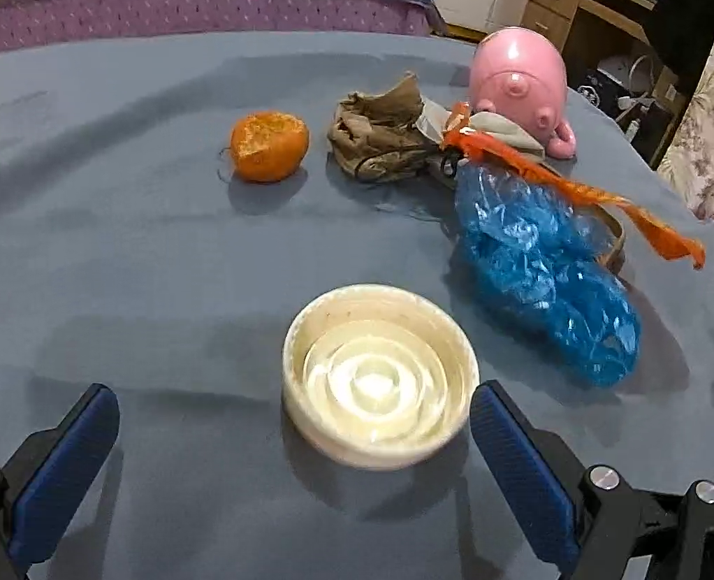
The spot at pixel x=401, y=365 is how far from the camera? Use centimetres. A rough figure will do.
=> approximately 14 centimetres
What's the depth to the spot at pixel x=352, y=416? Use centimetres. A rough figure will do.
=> approximately 13 centimetres
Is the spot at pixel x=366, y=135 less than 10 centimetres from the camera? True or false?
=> false
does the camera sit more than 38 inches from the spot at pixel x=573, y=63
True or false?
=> true
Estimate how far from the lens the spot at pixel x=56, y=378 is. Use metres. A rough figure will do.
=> approximately 0.11 metres
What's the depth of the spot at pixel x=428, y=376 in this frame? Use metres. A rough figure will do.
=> approximately 0.14 metres
